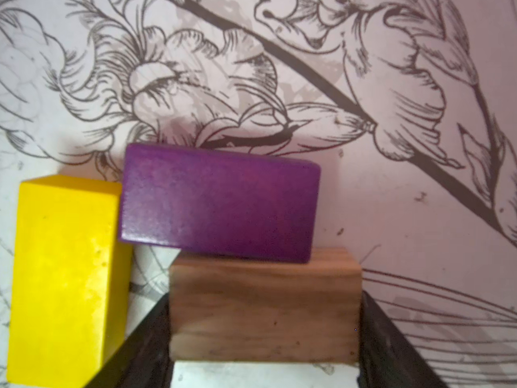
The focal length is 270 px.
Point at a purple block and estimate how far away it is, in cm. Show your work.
Position in the image: (203, 201)
Edge pixels: (122, 192), (315, 213)
Span in pixels = sqrt((315 - 122)^2 + (213 - 192)^2) = 194 px
Physical span: about 5.9 cm
Distance from the camera = focal length * physical span / span in pixels = 270 * 5.9 / 194 = 8.2 cm
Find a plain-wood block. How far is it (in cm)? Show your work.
Position in the image: (248, 310)
Edge pixels: (170, 305), (360, 305)
Span in pixels = 360 - 170 = 190 px
Physical span: about 5.9 cm
Distance from the camera = focal length * physical span / span in pixels = 270 * 5.9 / 190 = 8.4 cm
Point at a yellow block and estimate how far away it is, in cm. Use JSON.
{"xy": [72, 260], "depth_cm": 8.3}
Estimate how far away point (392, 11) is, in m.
0.092
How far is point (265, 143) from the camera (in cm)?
9.5
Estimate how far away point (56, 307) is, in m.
0.084
